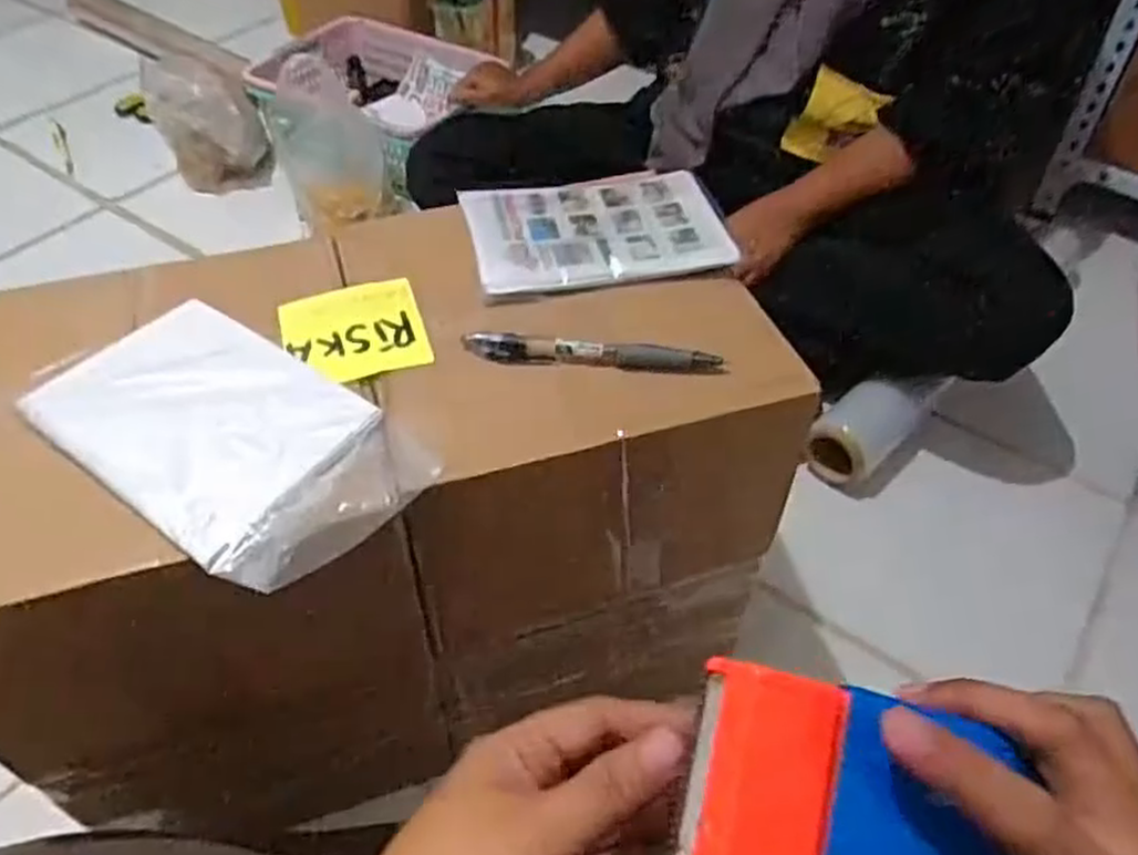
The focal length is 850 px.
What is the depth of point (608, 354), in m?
0.443
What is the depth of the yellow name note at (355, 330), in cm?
46.7
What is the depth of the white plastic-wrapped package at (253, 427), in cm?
41.0
